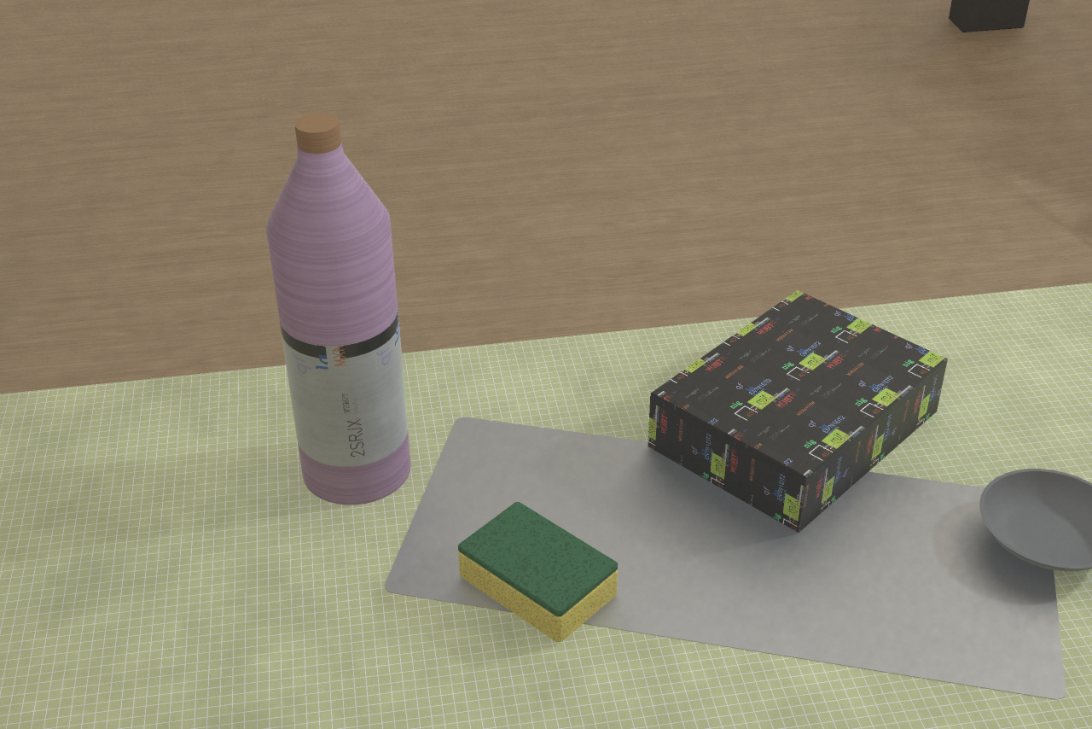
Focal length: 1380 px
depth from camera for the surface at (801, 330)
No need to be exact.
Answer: 118 centimeters.
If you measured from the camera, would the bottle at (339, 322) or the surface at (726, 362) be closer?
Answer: The bottle at (339, 322).
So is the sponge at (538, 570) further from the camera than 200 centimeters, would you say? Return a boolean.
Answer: False
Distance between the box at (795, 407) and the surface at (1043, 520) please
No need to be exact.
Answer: 21 centimeters.
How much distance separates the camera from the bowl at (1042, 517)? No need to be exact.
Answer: 107 centimeters.
